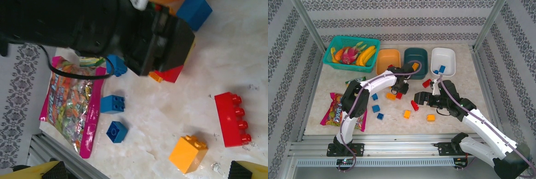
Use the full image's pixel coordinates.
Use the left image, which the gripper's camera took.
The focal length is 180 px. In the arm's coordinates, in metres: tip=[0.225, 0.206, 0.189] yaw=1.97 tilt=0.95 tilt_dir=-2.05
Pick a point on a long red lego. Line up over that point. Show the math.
Long red lego: at (232, 119)
Spot straight below the gripper: (242, 154)
Offset right in the image ~ 0.001 m
Offset up in the image ~ 0.040 m
Image right, in the arm's axes = (cos(yaw), sin(yaw)) = (cos(1.97), sin(1.97)) = (-0.389, 0.921)
Image up, in the arm's axes = (-sin(yaw), cos(yaw)) = (-0.921, -0.389)
Move = offset right * image right + offset up * image up = 0.001 * (-0.389, 0.921) + 0.040 * (-0.921, -0.389) = (-0.037, -0.015) m
New position = tip + move = (0.225, 0.206) + (-0.037, -0.015) = (0.188, 0.191) m
Distance to move = sqrt((-0.037)**2 + (-0.015)**2) = 0.040 m
Lined up to begin with (within 0.02 m)? 0.040 >= 0.02, so no
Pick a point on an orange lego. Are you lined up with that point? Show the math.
Orange lego: at (188, 153)
Spot straight below the gripper: (242, 154)
Offset right in the image ~ -0.059 m
Offset up in the image ~ 0.000 m
Image right, in the arm's axes = (cos(yaw), sin(yaw)) = (cos(1.97), sin(1.97)) = (-0.389, 0.921)
Image up, in the arm's axes = (-sin(yaw), cos(yaw)) = (-0.921, -0.389)
Move = offset right * image right + offset up * image up = -0.059 * (-0.389, 0.921) + 0.000 * (-0.921, -0.389) = (0.023, -0.054) m
New position = tip + move = (0.225, 0.206) + (0.023, -0.054) = (0.248, 0.152) m
Distance to move = sqrt(0.023**2 + (-0.054)**2) = 0.059 m
Lined up (within 0.02 m)? 0.059 >= 0.02, so no
